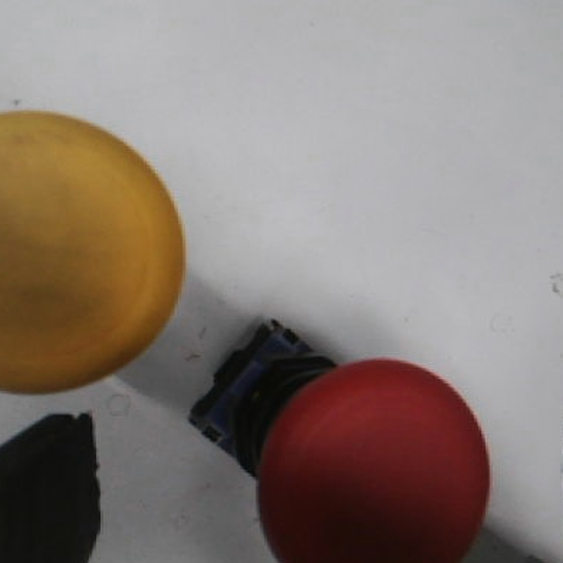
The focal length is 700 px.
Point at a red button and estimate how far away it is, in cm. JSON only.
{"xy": [374, 474], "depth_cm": 10.9}
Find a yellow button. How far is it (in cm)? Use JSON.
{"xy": [32, 254], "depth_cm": 9.3}
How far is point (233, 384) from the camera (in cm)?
15.4
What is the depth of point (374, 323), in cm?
18.9
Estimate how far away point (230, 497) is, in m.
0.178
